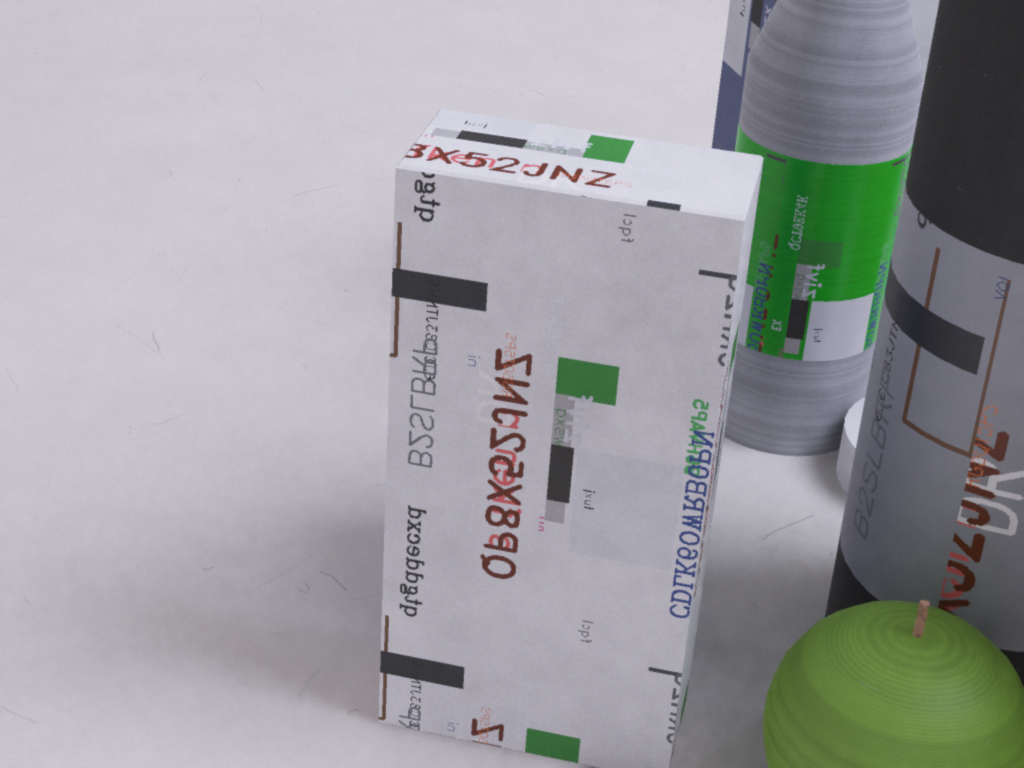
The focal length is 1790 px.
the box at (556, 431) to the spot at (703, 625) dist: 13.7 cm
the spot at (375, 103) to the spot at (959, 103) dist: 52.3 cm
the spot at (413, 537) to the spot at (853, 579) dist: 13.5 cm
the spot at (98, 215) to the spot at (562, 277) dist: 41.4 cm
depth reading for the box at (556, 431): 45.2 cm
